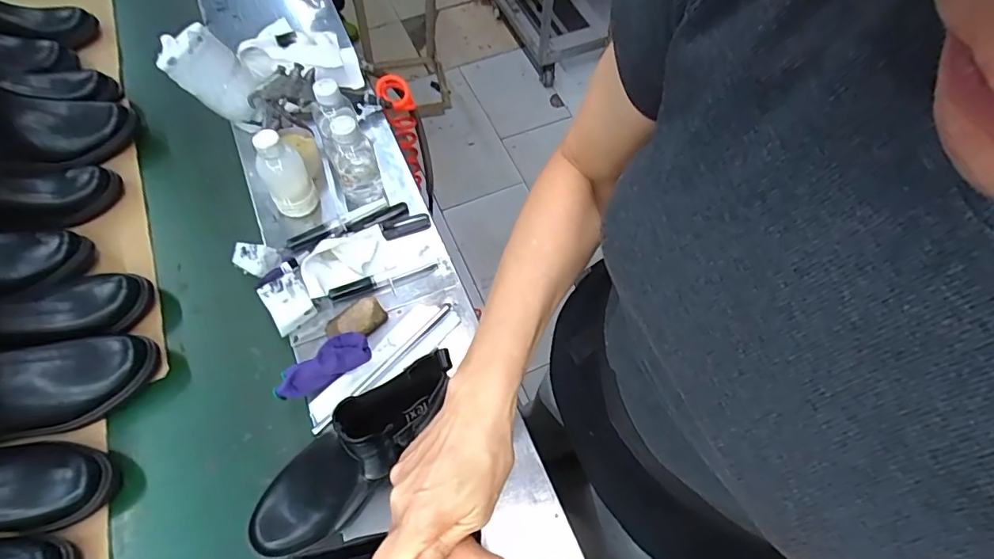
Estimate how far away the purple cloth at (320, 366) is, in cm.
58.1
